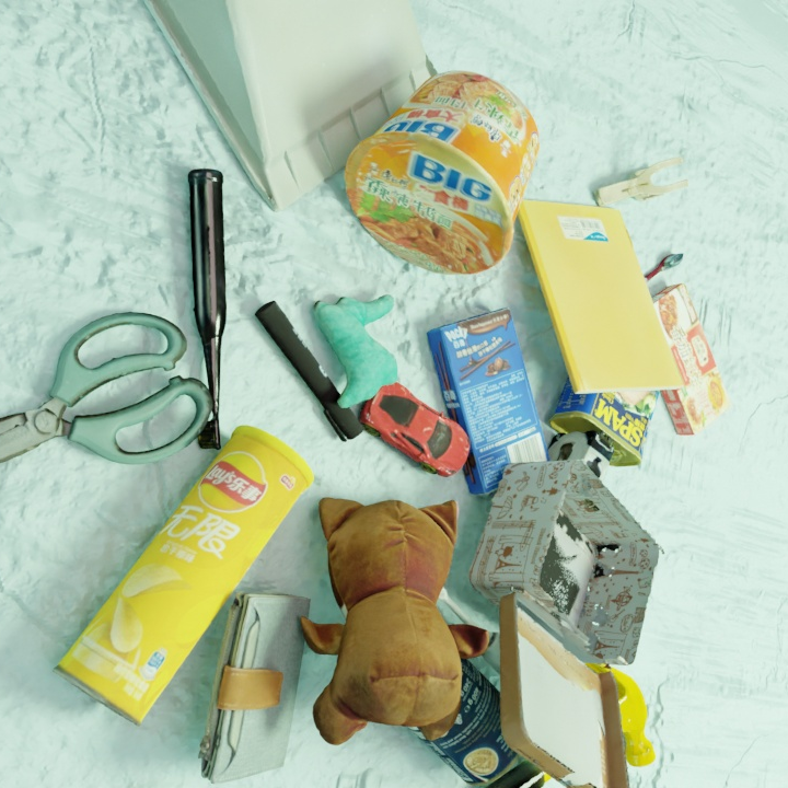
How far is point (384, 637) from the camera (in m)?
0.719
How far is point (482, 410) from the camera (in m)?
0.914
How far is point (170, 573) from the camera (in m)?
0.682
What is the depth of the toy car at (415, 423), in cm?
86.7
